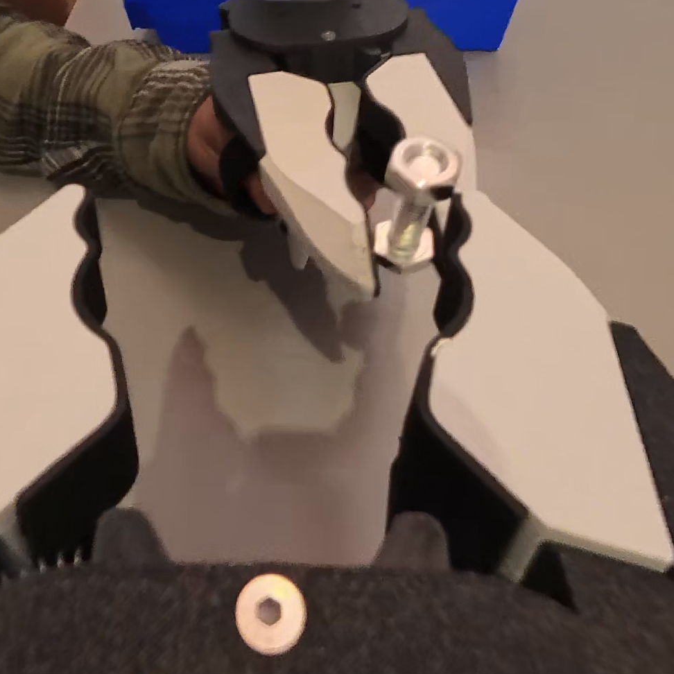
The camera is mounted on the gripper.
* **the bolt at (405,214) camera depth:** 14.6 cm
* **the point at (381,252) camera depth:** 16.2 cm
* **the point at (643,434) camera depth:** 7.9 cm
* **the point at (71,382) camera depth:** 7.4 cm
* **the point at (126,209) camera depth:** 33.6 cm
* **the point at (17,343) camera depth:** 7.8 cm
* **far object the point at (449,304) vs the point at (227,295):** The point at (227,295)
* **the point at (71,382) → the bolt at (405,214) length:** 9.8 cm
